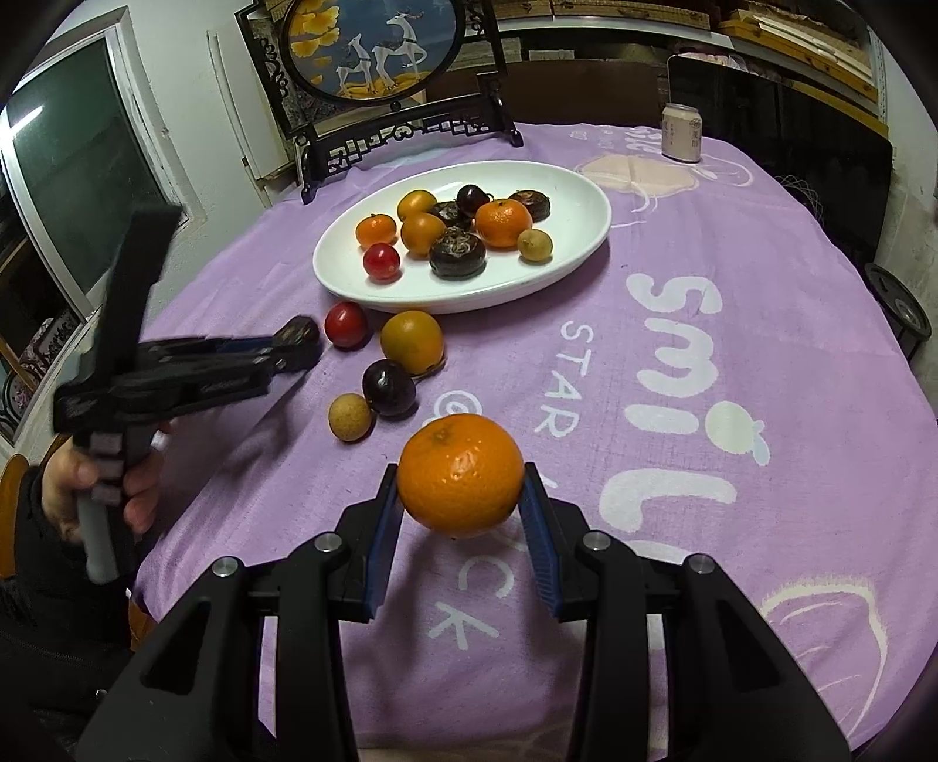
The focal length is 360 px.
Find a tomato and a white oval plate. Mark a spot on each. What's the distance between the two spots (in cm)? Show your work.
Tomato: at (346, 321), depth ≈ 22.8 cm
White oval plate: at (578, 223), depth ≈ 26.8 cm
Gap across the image ≈ 19.5 cm
Depth gap = 26.8 - 22.8 = 4.0 cm
Distance = sqrt(gap across the image^2 + depth gap^2) = sqrt(19.5^2 + 4.0^2) = 19.9 cm
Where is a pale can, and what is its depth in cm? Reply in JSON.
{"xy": [682, 125], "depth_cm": 34.7}
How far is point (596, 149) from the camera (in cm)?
44.1
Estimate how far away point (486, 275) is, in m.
0.255
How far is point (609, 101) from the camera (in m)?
0.826
